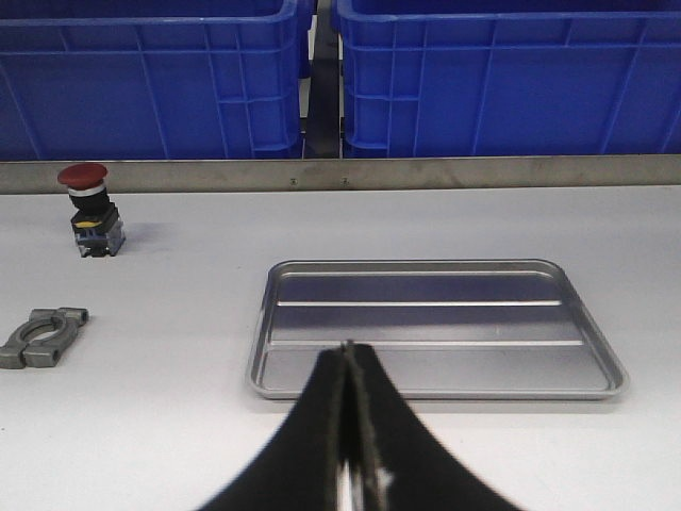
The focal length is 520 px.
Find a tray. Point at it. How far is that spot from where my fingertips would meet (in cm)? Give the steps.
Where the fingertips would meet: at (347, 385), depth ≈ 11.7 cm
Tray: at (458, 329), depth ≈ 36.6 cm
Forward = object depth - fingertip depth = 36.6 - 11.7 = 24.9 cm
Right of the fingertips ≈ 7.9 cm
Down from the fingertips ≈ 2.8 cm
Straight-line distance = √(forward² + right² + down²) = √(24.9² + 7.9² + 2.8²) = 26.3 cm
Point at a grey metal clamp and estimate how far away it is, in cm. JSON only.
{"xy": [32, 350], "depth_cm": 34.4}
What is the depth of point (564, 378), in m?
0.323
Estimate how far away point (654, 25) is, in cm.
45.5
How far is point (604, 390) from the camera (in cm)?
31.2
